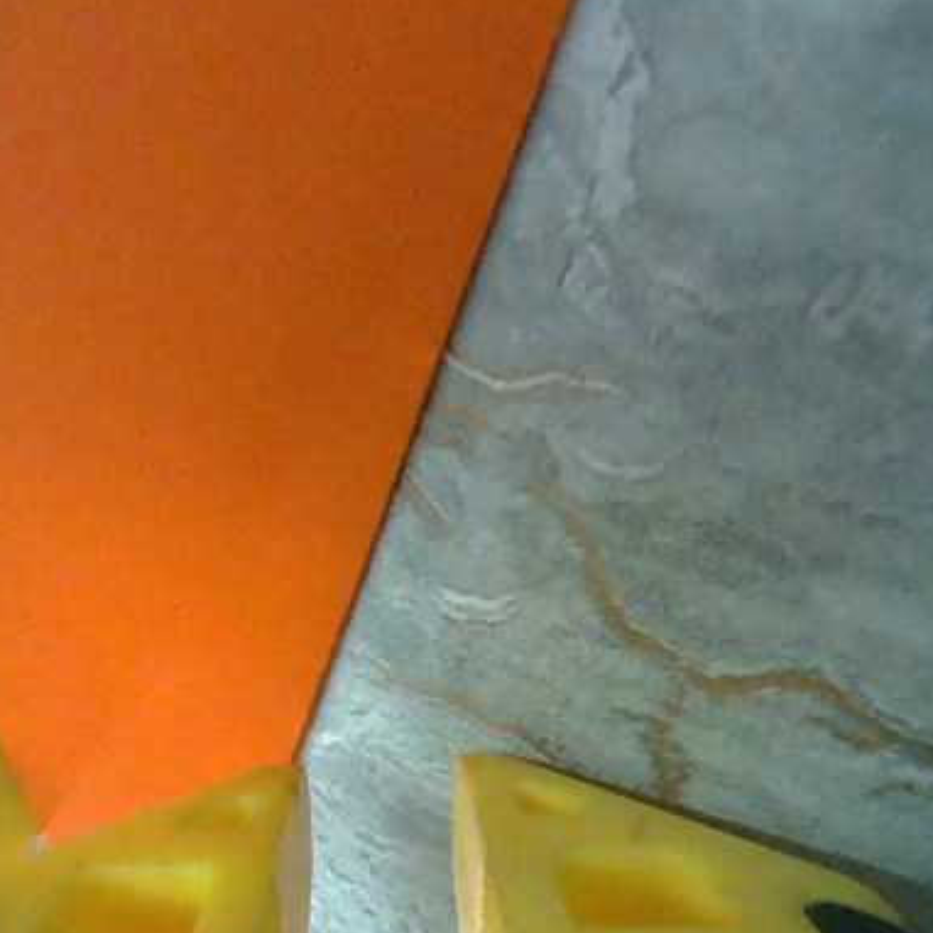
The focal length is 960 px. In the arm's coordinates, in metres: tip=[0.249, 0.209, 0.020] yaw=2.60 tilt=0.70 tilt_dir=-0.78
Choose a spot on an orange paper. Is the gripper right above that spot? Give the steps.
Orange paper: pixel (138, 368)
Going straight down, the gripper lands at: (426, 771)
Offset right in the picture ≈ -0.034 m
Offset up in the picture ≈ 0.039 m
Picture right, in the arm's axes = (cos(yaw), sin(yaw)) = (cos(2.60), sin(2.60)) = (-0.857, 0.516)
Picture up, in the arm's axes = (-sin(yaw), cos(yaw)) = (-0.516, -0.857)
Move = offset right × picture right + offset up × picture up = -0.034 × (-0.857, 0.516) + 0.039 × (-0.516, -0.857) = (0.009, -0.051) m
New position = tip + move = (0.249, 0.209) + (0.009, -0.051) = (0.258, 0.158) m
Length of the move = √(0.009² + (-0.051)²) = 0.052 m
Lined up (within 0.02 m)? 0.052 ≥ 0.02, so no
